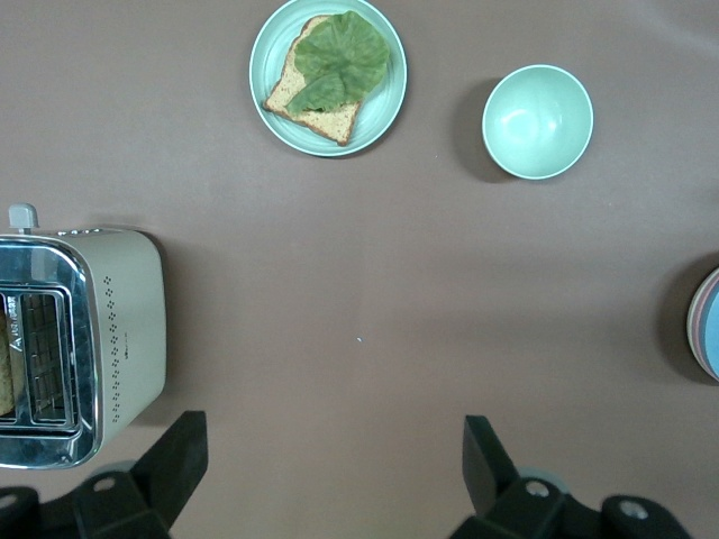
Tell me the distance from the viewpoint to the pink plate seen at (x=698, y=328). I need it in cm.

57.0 cm

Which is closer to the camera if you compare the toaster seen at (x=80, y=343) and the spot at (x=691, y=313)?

the toaster seen at (x=80, y=343)

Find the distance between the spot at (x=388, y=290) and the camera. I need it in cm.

60.9 cm

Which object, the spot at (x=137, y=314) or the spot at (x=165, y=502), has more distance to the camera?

the spot at (x=137, y=314)

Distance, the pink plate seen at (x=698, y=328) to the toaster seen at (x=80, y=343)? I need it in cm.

74.2 cm

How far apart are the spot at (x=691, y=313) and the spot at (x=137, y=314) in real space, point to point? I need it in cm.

71.6 cm

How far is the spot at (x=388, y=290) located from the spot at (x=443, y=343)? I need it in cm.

11.0 cm

